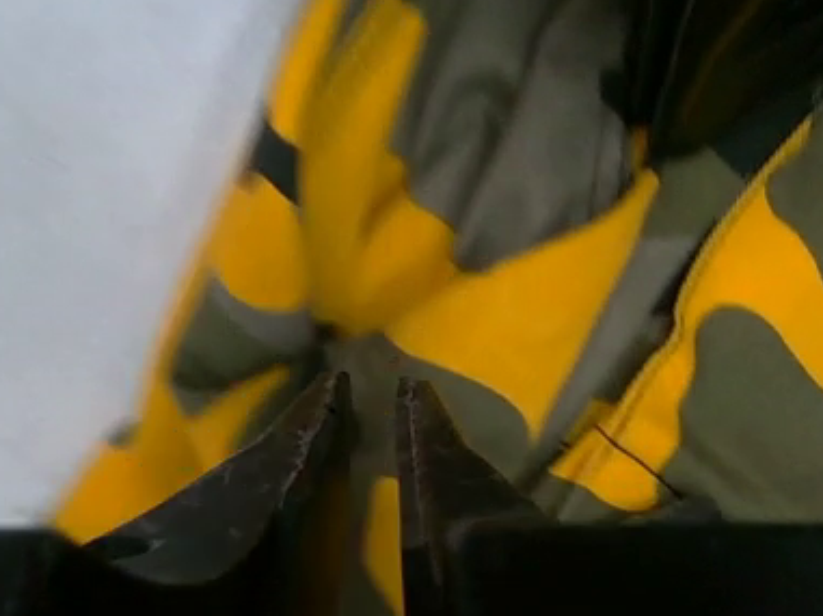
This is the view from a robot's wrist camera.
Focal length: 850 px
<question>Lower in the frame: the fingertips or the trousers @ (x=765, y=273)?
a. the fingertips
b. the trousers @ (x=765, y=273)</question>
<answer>a</answer>
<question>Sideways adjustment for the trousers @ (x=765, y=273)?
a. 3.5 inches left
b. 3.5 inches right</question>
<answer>b</answer>
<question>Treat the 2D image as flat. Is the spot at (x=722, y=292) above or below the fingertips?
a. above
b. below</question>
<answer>a</answer>
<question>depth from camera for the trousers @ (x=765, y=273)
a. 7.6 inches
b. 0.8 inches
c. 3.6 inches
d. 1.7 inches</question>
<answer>a</answer>
